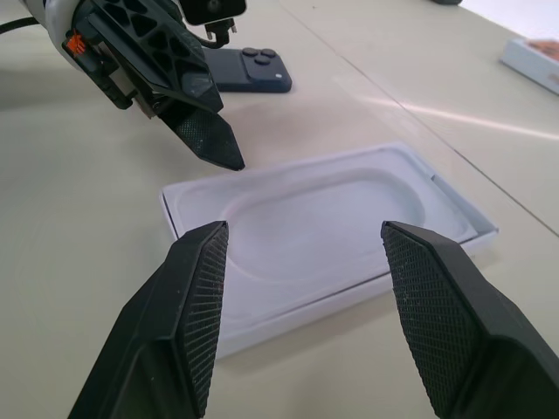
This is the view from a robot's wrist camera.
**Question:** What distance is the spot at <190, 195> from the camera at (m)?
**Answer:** approx. 0.20 meters

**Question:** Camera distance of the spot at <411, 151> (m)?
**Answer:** approx. 0.27 meters

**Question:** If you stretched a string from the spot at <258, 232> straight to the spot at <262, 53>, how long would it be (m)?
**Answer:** approx. 0.24 meters

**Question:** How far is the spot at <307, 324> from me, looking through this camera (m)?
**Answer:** approx. 0.16 meters

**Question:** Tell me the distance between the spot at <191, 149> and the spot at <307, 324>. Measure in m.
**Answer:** approx. 0.12 meters

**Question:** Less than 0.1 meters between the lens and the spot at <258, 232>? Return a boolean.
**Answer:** false

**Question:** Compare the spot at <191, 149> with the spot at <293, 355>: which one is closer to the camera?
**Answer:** the spot at <293, 355>

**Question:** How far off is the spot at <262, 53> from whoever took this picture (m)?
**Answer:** approx. 0.36 meters

